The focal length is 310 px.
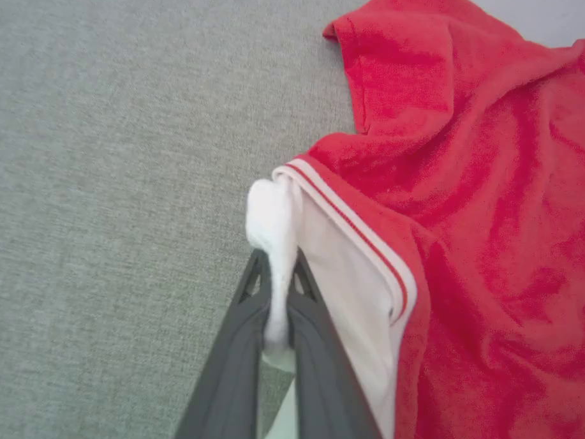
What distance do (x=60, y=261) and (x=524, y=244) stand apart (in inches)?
8.62

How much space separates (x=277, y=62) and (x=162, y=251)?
130 millimetres

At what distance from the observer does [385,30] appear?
0.174m

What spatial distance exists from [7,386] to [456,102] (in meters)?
0.250

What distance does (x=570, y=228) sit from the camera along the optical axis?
0.171 m

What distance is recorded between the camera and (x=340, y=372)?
0.064 meters

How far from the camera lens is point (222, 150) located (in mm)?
153

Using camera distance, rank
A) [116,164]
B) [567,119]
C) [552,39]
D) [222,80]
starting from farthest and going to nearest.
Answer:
[552,39] > [567,119] > [222,80] > [116,164]

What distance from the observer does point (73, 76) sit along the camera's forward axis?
156 mm

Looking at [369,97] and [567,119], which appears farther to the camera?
[567,119]

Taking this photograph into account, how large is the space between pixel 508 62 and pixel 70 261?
11.26 inches

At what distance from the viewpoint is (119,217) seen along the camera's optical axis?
13.1cm

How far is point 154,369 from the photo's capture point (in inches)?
4.49

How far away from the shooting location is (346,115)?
0.179 metres

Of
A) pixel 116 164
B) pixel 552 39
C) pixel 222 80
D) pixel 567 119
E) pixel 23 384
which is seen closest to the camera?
pixel 23 384

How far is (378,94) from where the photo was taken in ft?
0.591

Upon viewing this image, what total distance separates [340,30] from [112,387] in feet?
0.668

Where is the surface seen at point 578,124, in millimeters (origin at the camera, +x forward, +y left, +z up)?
(222, -209, 70)

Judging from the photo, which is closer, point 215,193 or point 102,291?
point 102,291

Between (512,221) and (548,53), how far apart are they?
0.162 m

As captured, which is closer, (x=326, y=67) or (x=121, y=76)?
(x=121, y=76)

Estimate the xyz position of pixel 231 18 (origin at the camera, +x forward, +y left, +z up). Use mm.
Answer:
(198, 38, 126)

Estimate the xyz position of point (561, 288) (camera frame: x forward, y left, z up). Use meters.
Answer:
(0.153, -0.136, -0.035)
